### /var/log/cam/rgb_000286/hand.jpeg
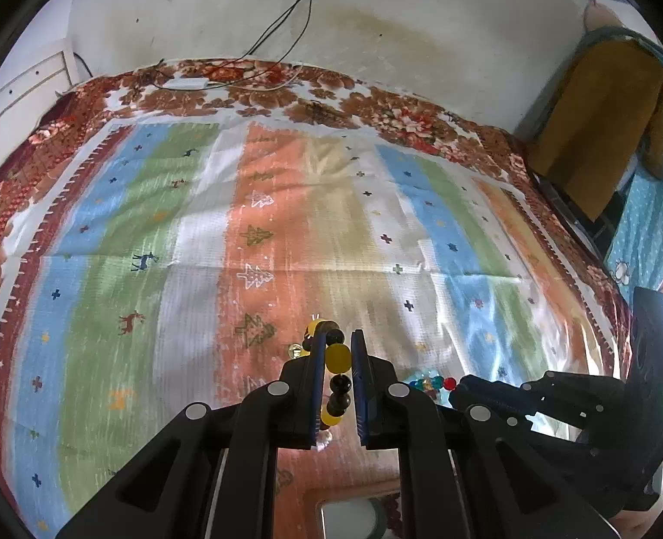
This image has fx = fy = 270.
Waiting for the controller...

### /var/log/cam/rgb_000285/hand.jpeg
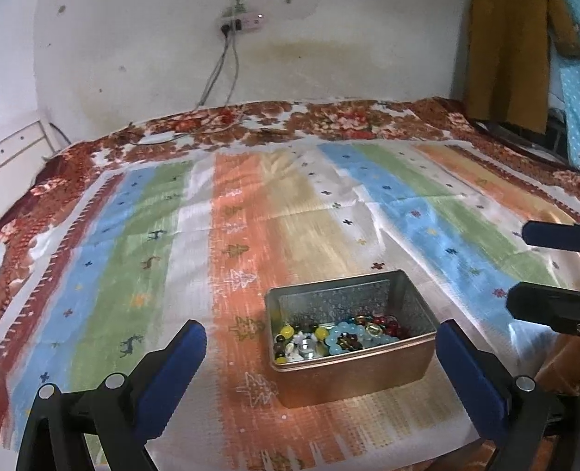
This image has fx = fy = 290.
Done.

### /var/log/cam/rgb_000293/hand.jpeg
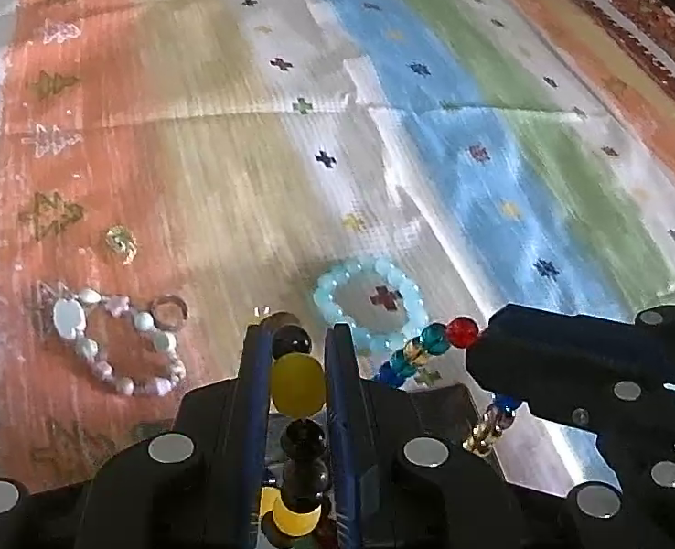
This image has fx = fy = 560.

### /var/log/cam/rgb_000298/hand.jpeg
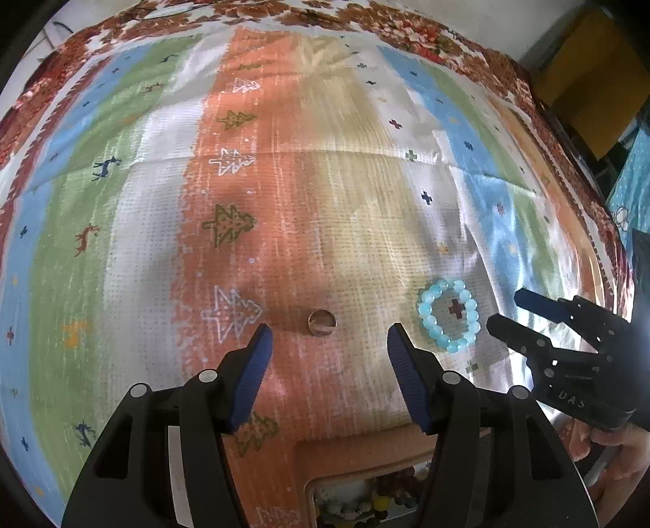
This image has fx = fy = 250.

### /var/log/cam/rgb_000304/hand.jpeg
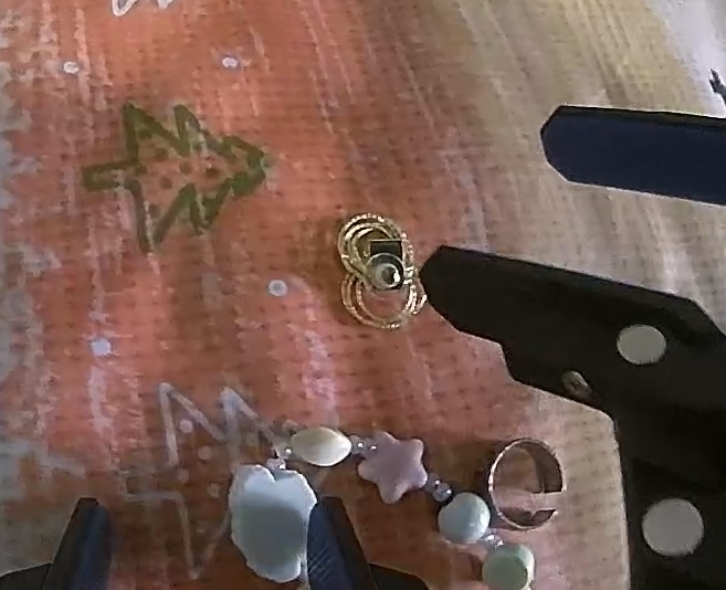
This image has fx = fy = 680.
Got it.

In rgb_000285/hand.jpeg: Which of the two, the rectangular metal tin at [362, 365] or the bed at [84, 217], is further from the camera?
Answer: bed
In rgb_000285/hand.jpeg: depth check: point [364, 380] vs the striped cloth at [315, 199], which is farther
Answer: striped cloth at [315, 199]
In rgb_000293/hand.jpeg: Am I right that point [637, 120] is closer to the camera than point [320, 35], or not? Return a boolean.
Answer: False
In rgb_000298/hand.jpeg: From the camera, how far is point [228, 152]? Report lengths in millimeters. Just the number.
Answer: 203
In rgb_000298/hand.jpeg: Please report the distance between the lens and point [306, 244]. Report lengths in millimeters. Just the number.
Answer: 193
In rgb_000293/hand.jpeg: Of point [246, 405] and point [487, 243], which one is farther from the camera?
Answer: point [487, 243]
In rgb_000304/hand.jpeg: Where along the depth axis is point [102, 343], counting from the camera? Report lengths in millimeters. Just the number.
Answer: 128
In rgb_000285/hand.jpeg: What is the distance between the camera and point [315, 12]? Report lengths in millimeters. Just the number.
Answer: 933
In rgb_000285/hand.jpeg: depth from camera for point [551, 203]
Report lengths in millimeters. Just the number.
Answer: 520
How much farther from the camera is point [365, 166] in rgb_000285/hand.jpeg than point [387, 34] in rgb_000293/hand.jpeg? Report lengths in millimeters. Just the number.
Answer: 168
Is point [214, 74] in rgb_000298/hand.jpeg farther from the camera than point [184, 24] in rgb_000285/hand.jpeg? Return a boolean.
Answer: False
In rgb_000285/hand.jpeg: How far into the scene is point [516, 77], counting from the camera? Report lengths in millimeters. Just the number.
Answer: 757
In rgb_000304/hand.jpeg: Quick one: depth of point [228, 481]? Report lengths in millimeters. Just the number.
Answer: 127
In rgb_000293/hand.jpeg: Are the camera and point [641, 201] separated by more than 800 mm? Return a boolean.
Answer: False
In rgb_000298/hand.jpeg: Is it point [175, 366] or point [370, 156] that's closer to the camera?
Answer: point [175, 366]
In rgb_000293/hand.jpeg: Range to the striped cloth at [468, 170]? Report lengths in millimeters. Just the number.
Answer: 442
